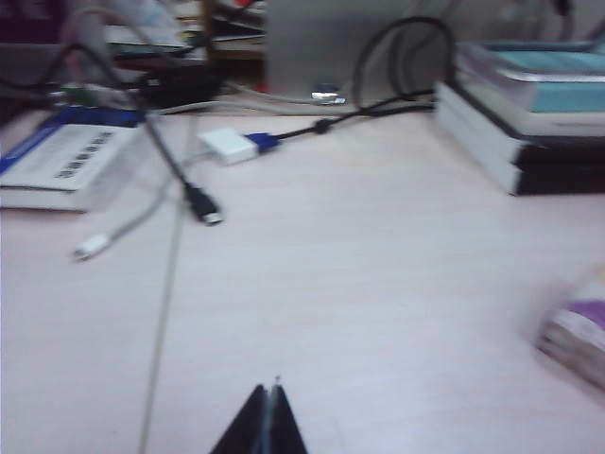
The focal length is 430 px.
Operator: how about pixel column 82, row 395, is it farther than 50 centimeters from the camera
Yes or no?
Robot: no
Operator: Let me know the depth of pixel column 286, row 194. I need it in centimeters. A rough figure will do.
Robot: I'd say 41 centimeters.
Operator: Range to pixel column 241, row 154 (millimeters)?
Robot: 453 millimeters, roughly.
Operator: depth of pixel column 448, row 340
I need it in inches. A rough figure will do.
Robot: About 11 inches.
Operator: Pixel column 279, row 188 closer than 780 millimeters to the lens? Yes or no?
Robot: yes
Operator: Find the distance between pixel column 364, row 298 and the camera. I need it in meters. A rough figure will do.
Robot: I'd say 0.30 meters.
